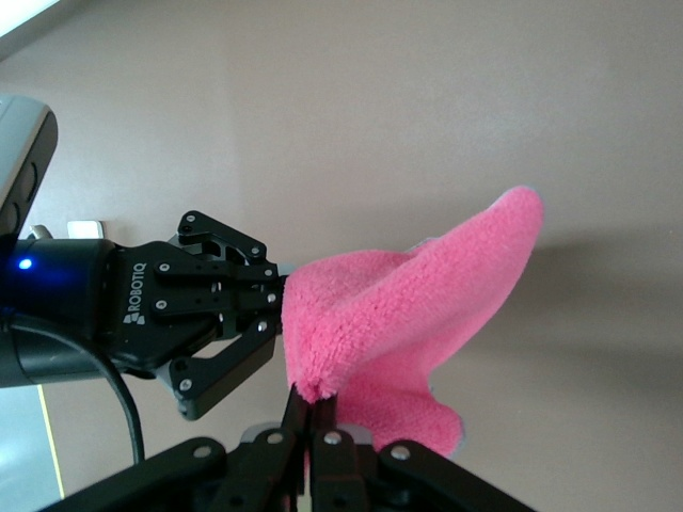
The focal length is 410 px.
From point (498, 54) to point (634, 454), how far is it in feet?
1.36

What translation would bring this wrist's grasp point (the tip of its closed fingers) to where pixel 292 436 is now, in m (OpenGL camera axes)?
(-0.004, 0.008, 0.045)

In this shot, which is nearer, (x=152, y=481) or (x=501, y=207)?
(x=152, y=481)

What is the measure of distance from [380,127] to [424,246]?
334mm

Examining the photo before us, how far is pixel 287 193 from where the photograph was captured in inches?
22.09

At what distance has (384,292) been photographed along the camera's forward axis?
16.3 cm

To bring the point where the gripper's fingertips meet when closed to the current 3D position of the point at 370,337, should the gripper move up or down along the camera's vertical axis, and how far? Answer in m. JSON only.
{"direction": "up", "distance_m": 0.030}

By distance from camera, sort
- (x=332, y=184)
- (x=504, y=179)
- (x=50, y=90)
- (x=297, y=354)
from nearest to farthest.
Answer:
(x=297, y=354) → (x=504, y=179) → (x=332, y=184) → (x=50, y=90)

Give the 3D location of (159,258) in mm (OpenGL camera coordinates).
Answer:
(-101, -1, -225)

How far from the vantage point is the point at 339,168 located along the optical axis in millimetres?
513

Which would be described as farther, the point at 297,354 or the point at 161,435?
the point at 161,435

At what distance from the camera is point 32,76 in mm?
842

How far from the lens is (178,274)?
0.22 meters

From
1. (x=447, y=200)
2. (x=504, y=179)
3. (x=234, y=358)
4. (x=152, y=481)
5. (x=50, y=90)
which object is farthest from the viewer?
(x=50, y=90)

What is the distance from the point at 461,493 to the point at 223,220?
0.59 m

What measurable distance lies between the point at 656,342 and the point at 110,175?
33.52 inches

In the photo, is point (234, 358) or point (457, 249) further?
point (234, 358)

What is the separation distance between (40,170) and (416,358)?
0.672ft

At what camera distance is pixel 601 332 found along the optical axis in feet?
1.30

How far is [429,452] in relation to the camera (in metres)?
0.11

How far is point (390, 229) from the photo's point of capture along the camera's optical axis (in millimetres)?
493

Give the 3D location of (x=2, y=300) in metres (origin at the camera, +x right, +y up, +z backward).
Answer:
(-0.155, -0.019, -0.186)

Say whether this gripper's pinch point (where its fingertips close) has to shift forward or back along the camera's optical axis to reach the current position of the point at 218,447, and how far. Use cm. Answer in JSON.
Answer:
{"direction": "back", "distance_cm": 5.1}

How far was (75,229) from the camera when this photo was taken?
84.7 cm

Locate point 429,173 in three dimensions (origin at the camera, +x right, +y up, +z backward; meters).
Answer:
(0.094, 0.093, -0.457)

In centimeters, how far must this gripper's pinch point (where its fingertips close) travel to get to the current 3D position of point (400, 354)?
4.0

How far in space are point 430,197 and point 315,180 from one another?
15.6cm
